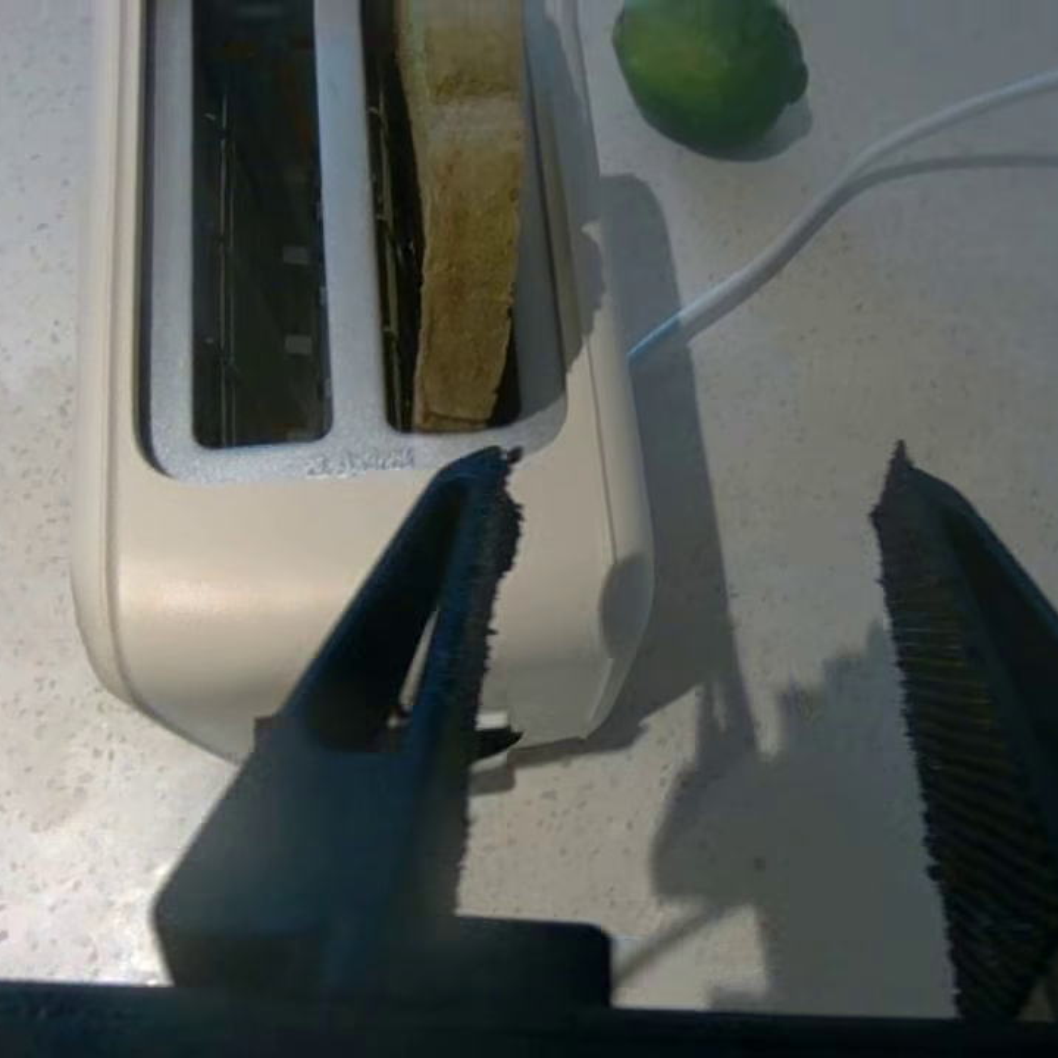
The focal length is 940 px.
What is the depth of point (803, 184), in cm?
44.8
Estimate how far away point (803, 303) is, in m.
0.430
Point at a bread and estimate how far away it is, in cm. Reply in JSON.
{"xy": [465, 222], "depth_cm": 16.5}
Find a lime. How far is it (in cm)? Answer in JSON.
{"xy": [711, 58], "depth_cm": 39.5}
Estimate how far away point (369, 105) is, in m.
0.238
